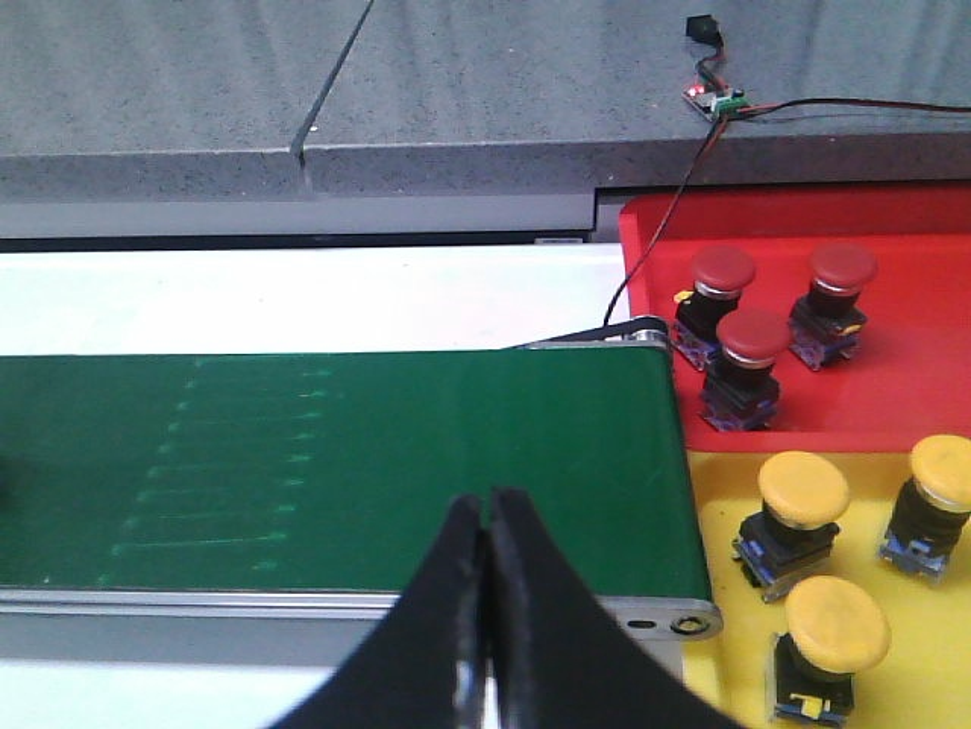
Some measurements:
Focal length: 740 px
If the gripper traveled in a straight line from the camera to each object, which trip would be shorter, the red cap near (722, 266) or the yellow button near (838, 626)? the yellow button
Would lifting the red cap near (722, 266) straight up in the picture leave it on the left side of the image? no
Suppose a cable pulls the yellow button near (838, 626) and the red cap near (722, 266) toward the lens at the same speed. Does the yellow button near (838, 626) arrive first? yes
